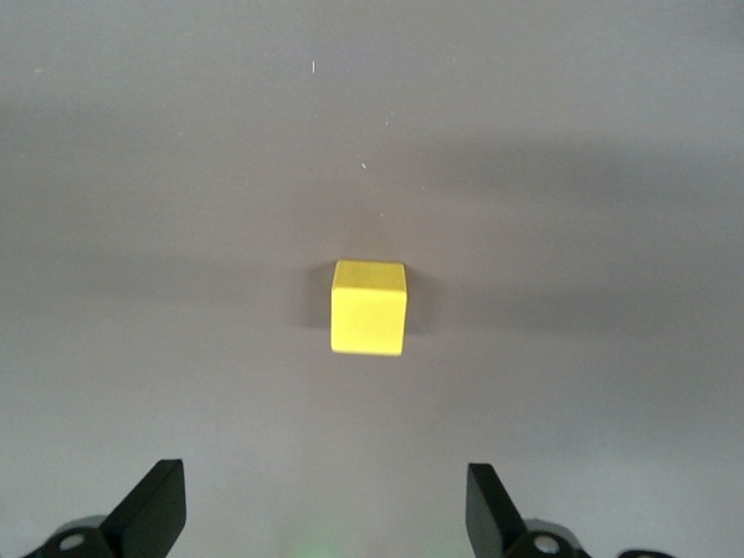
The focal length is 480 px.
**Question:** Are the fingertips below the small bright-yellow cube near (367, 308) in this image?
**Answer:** yes

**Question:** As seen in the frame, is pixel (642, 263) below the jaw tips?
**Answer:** no

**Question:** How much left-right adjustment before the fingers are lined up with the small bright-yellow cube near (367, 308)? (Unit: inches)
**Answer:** right 0.6 in

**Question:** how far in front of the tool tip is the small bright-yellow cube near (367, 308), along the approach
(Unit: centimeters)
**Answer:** 15.3 cm

